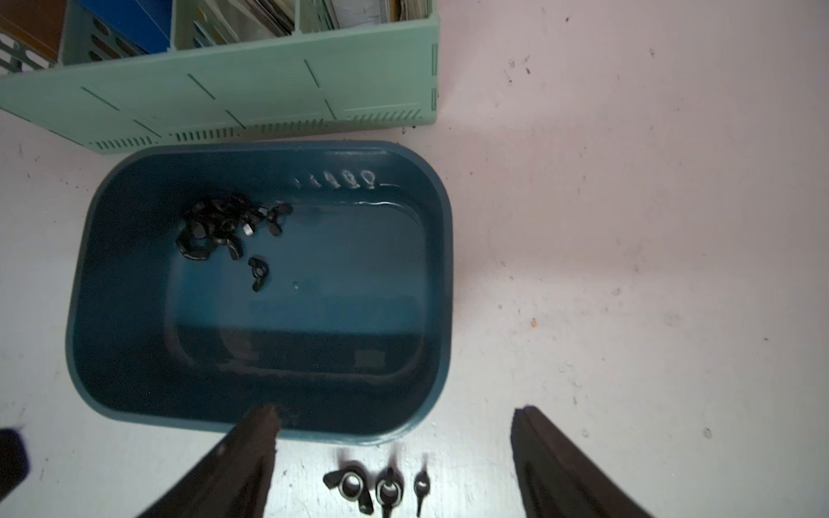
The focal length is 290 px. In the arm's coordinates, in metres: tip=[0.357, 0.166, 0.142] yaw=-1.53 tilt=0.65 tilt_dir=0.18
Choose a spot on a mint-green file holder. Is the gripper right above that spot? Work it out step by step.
Mint-green file holder: at (224, 103)
Spot straight below the gripper: (419, 363)
Gap right in the picture ≈ -0.147 m
Gap up in the picture ≈ 0.183 m
Picture right, in the arm's axes = (cos(yaw), sin(yaw)) = (cos(-1.53), sin(-1.53)) = (0.041, -0.999)
Picture up, in the arm's axes = (-sin(yaw), cos(yaw)) = (0.999, 0.041)
Move = gap right · picture right + gap up · picture up = -0.147 · (0.041, -0.999) + 0.183 · (0.999, 0.041) = (0.177, 0.154) m
New position = tip + move = (0.357, 0.166) + (0.177, 0.154) = (0.534, 0.320) m
Distance to move = √(0.177² + 0.154²) = 0.235 m
Lined up (within 0.02 m)? 0.235 ≥ 0.02, so no
